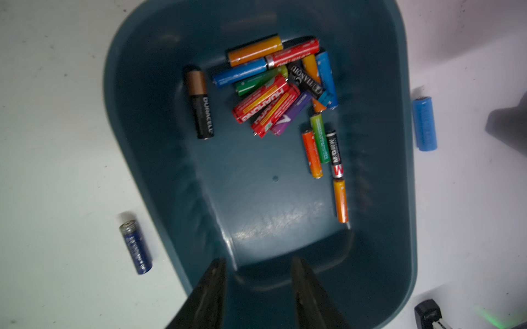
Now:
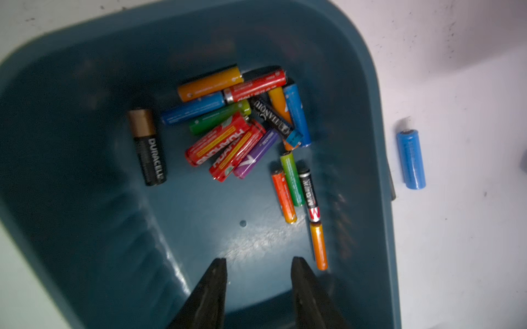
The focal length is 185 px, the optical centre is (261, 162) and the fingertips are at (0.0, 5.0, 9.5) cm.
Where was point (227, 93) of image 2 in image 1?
[269, 59]
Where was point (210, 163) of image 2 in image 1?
[252, 121]
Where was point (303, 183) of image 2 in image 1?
[329, 141]
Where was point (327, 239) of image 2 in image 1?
[348, 195]
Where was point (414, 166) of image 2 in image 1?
[427, 129]
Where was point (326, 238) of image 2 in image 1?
[347, 194]
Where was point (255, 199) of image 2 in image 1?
[287, 155]
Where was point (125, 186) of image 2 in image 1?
[181, 138]
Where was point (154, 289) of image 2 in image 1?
[201, 232]
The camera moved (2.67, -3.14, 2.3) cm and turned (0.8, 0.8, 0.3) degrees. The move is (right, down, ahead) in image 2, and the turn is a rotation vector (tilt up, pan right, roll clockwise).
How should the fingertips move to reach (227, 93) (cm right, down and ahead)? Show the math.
Same point in image 1: (269, 59)
Lens distortion: small
Corrected for the turn = (269, 59) rotated by (-0.8, -0.8, -0.3) degrees = (266, 62)
Disparity in x = 266 - 227 = 39 px
Pixels from centre = 266 - 261 = 5 px
Depth = (focal length * move right - pixels from centre * move ahead) / disparity = (185 * 2.67 - 5 * 2.3) / 39 = (493.95 - 11.5) / 39 = 482.45 / 39 = 12.4 cm
Right of the camera: about -2.2 cm
Down from the camera: about -4.3 cm
Offset = (right, down, depth) - fingertips = (-2.2, -4.3, 12.4) - (0.0, 5.0, 9.5) = (-2.2, -9.3, 2.9) cm
If I closed now, would that point be between the fingertips? no
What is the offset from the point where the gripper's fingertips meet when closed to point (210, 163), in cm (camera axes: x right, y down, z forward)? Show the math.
Same point in image 1: (252, 121)
Lens distortion: small
Corrected for the turn = (252, 121) rotated by (-0.8, -0.8, -0.3) degrees = (249, 124)
Disparity in x = 249 - 210 = 39 px
Pixels from centre = 249 - 261 = -12 px
Depth = (focal length * move right - pixels from centre * move ahead) / disparity = (185 * 2.67 - (-12) * 2.3) / 39 = (493.95 - (-27.6)) / 39 = 521.55 / 39 = 13.4 cm
Right of the camera = (x - centre x) * depth / focal length = (210 - 261) * 13.4 / 185 = -3.7 cm
Down from the camera = (y - centre y) * depth / focal length = (163 - 162) * 13.4 / 185 = 0.1 cm
Offset = (right, down, depth) - fingertips = (-3.7, 0.1, 13.4) - (0.0, 5.0, 9.5) = (-3.7, -4.9, 3.9) cm
If I closed now, would that point be between the fingertips? no
